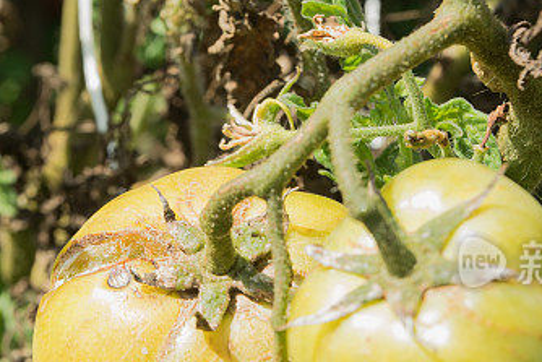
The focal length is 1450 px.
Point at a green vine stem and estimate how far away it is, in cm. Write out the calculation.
Position in the image: (317, 130)
Edge pixels: (206, 237), (460, 13)
Apparent size = √((460 − 206)² + (237 − 13)²) = 339 px
Physical size ≈ 6.8 cm
Depth = focal length × physical size ÷ apparent size = 1450 × 6.8 ÷ 339 = 29.1 cm
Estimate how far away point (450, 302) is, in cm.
27.8
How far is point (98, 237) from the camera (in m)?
0.356
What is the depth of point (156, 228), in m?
0.351
